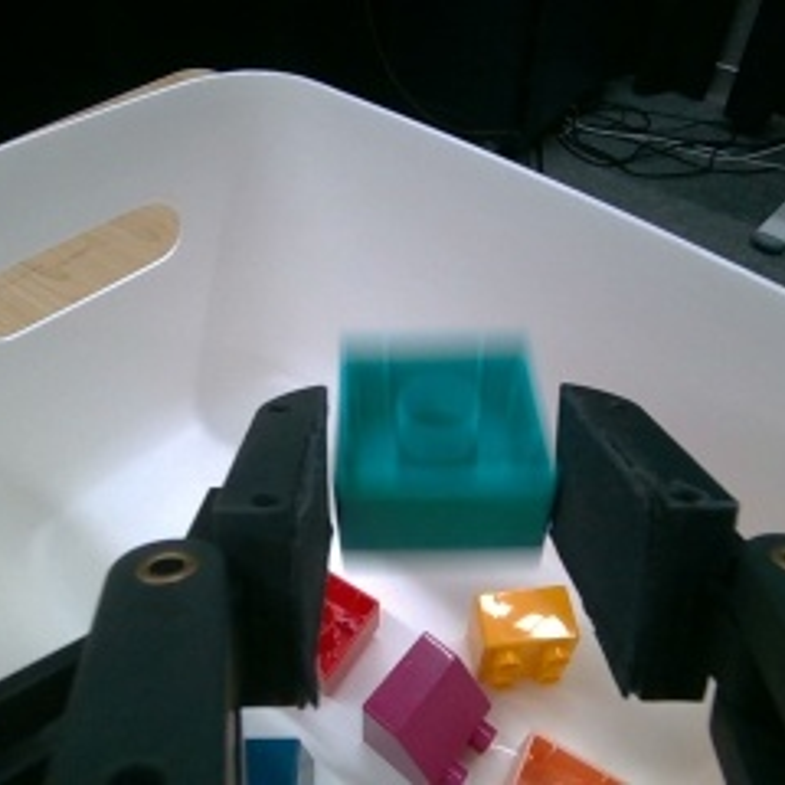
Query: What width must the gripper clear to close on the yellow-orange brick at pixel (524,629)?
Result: Approx. 3.3 centimeters
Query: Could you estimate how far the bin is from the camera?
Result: Approx. 22.7 centimeters
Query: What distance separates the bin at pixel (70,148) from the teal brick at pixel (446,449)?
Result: Approx. 19.3 centimeters
